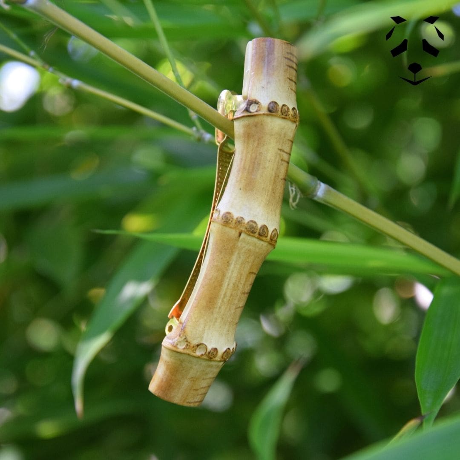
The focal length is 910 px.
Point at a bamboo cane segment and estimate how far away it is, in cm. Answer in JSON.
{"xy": [234, 225], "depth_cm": 20.9}
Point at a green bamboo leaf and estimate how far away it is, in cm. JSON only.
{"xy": [322, 254], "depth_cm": 28.4}
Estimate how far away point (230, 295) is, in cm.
21.2
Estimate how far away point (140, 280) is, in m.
0.36
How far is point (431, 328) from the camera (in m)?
0.26
